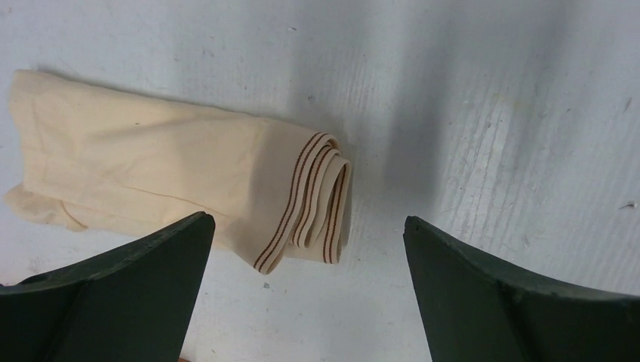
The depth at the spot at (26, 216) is 23.9 centimeters.
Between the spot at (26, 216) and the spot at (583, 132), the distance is 35.9 centimeters.
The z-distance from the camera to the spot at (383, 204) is 19.2 centimeters.
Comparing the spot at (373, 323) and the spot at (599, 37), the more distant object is the spot at (373, 323).
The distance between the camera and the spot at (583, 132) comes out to 15.7 centimeters.
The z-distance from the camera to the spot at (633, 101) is 14.9 centimeters.
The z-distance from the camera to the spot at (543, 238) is 17.5 centimeters.
